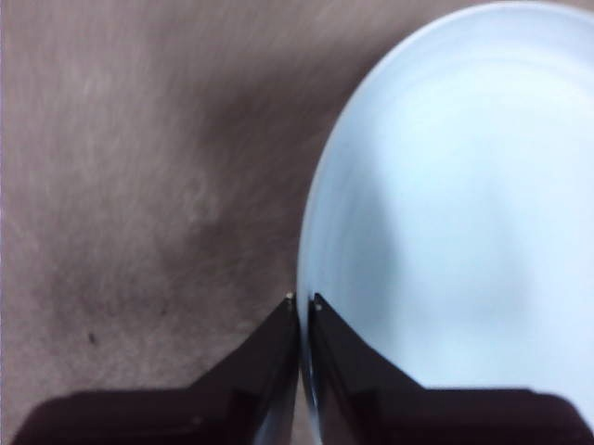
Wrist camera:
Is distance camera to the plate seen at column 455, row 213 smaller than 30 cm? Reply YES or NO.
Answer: YES.
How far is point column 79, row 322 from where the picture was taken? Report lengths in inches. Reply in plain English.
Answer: The distance between the lens and point column 79, row 322 is 6.9 in.
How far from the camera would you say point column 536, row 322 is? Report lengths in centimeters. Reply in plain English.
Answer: Point column 536, row 322 is at a depth of 17.5 cm.
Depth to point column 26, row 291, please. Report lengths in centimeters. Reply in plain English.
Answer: From the viewpoint of this photo, point column 26, row 291 is 17.7 cm away.
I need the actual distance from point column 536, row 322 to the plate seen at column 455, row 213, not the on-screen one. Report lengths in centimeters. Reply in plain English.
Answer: The actual distance between point column 536, row 322 and the plate seen at column 455, row 213 is close to 5.7 cm.
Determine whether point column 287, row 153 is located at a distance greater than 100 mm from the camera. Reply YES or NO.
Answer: YES.
